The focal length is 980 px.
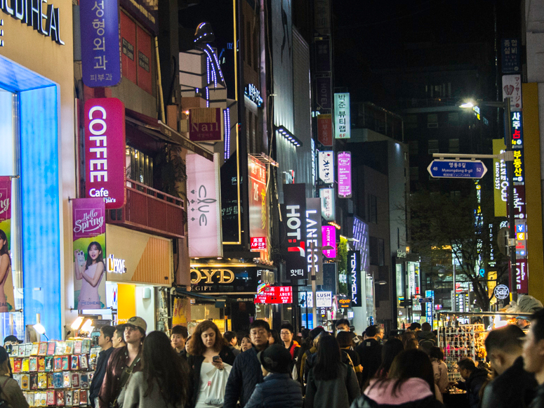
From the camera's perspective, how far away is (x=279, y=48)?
57.6 m

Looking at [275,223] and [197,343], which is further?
[275,223]

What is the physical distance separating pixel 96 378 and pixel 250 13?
37.6 m

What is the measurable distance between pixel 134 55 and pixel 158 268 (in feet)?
22.2

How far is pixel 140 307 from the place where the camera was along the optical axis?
31.2 meters

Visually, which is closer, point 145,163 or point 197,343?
point 197,343

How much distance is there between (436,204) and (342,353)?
131 feet

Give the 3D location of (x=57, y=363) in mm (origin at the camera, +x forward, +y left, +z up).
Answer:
(14797, 3294, -2442)

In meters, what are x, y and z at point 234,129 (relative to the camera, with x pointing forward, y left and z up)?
(40.96, 1.56, 3.11)

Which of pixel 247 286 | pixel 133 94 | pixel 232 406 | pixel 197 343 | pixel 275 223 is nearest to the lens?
pixel 232 406

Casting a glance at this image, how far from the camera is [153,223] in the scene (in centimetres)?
2986

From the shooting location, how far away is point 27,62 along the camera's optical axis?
19.9 m

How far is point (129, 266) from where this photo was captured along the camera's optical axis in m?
27.9

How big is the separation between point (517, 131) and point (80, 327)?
17.7 meters

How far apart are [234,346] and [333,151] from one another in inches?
2138

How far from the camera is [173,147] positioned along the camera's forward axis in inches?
1304

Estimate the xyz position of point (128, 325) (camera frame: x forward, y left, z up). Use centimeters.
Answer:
(1091, 162, -137)

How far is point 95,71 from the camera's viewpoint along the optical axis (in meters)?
23.1

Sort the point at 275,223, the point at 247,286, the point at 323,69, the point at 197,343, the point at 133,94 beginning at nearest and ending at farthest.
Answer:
the point at 197,343 → the point at 133,94 → the point at 247,286 → the point at 275,223 → the point at 323,69

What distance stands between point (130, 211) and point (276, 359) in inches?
741

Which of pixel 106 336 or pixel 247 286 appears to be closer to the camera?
pixel 106 336

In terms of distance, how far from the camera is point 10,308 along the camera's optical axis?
663 inches

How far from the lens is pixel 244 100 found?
148 ft
